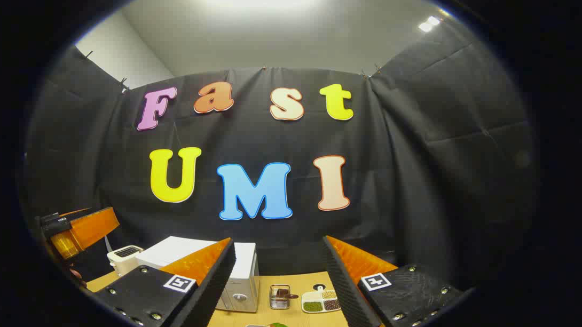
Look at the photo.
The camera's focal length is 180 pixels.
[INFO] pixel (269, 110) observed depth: 83cm
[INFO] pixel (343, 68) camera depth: 204cm
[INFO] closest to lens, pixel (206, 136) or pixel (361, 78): pixel (206, 136)
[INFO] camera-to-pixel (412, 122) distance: 70cm
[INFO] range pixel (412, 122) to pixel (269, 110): 75cm
